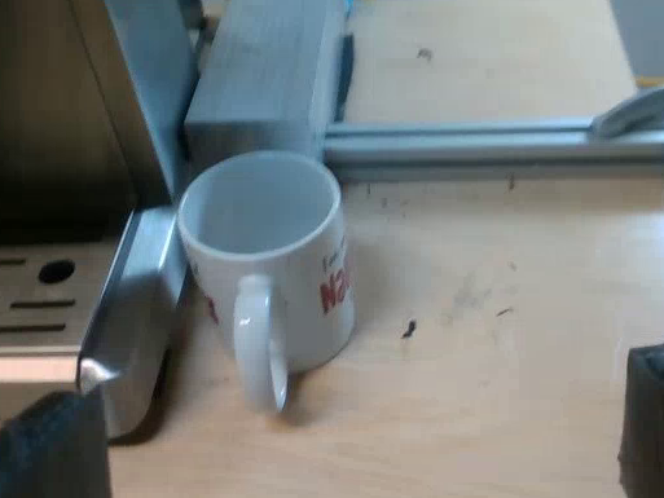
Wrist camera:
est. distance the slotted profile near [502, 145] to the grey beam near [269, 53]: 16.6 cm
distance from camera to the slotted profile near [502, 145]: 51.9 cm
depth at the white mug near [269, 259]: 36.6 cm
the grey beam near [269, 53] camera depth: 52.7 cm
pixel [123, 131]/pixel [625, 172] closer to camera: pixel [123, 131]
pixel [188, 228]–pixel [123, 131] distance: 8.2 cm
